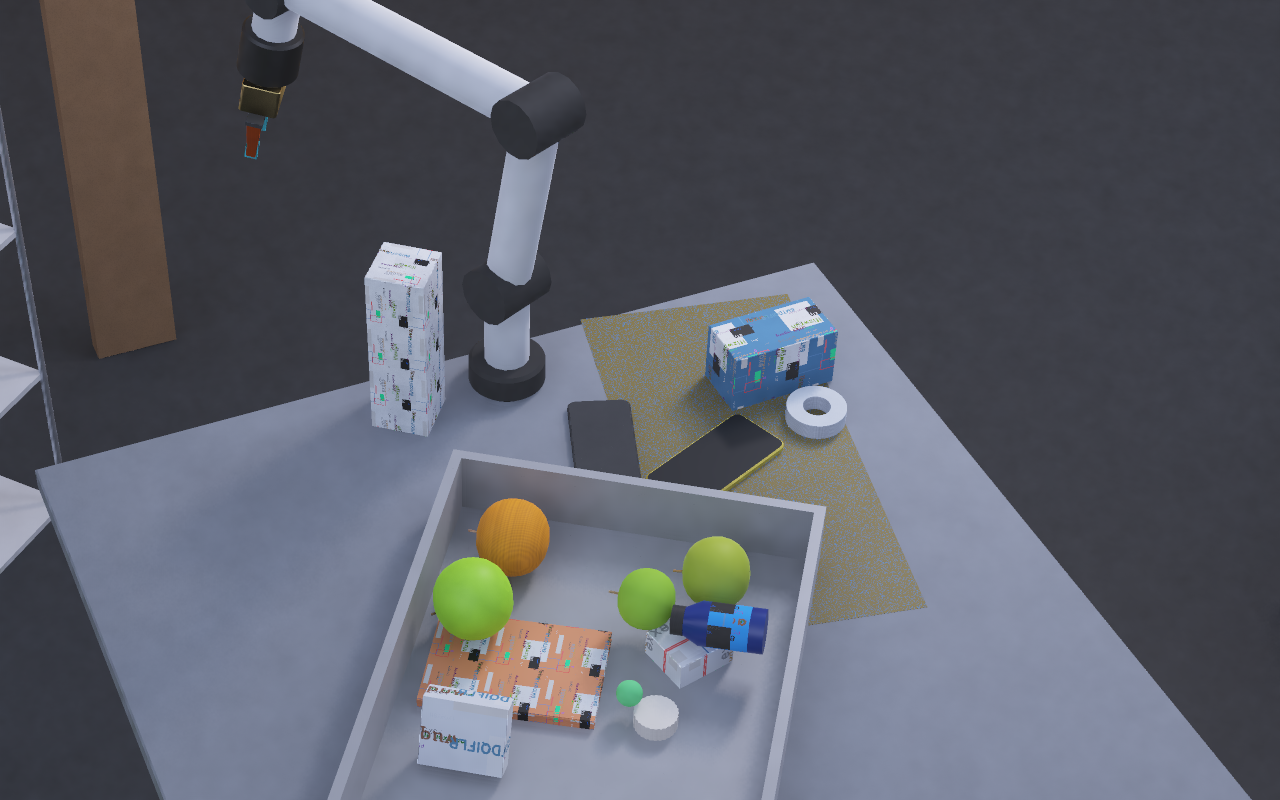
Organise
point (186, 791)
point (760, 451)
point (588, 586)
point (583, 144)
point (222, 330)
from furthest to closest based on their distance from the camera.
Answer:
1. point (583, 144)
2. point (222, 330)
3. point (760, 451)
4. point (588, 586)
5. point (186, 791)

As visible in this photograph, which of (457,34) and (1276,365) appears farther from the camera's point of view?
(457,34)

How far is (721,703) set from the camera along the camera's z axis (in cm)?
233.5

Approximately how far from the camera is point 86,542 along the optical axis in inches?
97.37

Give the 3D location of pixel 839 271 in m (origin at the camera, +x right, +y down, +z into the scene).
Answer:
(0.358, -0.230, 4.201)

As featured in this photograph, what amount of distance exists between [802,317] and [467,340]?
4.681 ft

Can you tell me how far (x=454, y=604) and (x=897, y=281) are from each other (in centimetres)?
201.8

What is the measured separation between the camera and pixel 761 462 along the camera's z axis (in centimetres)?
259.4

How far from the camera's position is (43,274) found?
4110 millimetres

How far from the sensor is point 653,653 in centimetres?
236.6

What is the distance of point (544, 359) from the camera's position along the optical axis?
8.767ft

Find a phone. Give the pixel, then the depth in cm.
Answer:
[721,456], 259.7 cm

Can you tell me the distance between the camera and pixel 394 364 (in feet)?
8.381

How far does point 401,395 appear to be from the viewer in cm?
258.3

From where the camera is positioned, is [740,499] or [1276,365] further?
[1276,365]

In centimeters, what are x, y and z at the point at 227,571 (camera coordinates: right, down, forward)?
(-43.1, 17.9, 245.0)

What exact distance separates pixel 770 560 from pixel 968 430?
1.472m

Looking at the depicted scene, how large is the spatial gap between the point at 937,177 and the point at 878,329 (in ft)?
1.561
